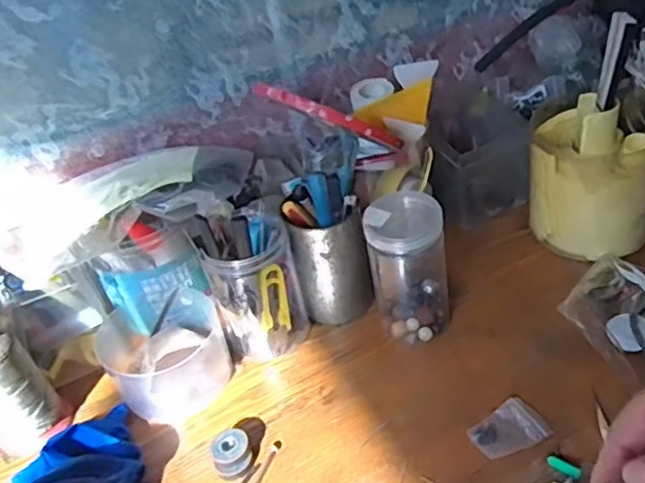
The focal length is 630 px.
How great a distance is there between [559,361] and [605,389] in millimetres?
45

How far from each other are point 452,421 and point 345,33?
39.1 centimetres

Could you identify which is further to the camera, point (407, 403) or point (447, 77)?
point (447, 77)

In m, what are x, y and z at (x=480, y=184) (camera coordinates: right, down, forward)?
(0.172, -0.063, 0.675)

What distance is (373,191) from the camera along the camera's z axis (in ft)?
2.02

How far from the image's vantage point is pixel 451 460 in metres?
0.46

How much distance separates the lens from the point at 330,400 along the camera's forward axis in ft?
1.71

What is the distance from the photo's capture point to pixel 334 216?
1.790ft

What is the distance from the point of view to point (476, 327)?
55.1 centimetres

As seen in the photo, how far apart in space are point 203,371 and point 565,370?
0.30 meters

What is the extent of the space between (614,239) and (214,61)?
0.41 m

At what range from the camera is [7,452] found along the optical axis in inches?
21.17

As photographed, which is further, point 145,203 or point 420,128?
point 420,128

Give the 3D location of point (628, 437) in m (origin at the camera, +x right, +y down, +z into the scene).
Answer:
(0.129, 0.083, 0.252)

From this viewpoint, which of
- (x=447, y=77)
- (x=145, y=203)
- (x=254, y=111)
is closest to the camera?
(x=145, y=203)

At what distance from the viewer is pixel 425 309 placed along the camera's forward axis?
55.5 centimetres

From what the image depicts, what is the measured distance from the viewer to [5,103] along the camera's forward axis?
21.80 inches

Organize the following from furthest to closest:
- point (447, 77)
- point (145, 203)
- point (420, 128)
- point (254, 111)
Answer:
1. point (447, 77)
2. point (254, 111)
3. point (420, 128)
4. point (145, 203)

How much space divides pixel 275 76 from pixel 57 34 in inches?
7.49

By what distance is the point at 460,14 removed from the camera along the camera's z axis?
0.68 metres

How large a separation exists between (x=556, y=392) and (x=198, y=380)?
29.0 centimetres

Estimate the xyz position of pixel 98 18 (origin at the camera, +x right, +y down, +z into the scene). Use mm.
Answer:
(-182, -184, 550)
